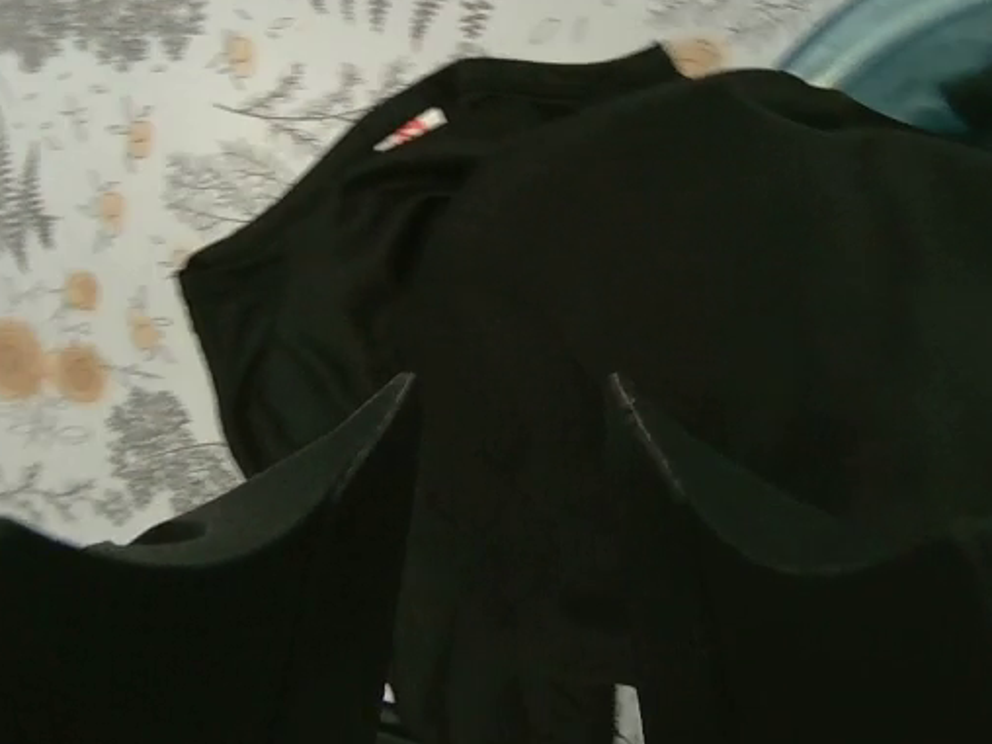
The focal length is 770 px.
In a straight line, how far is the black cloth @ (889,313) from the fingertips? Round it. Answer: 3 inches
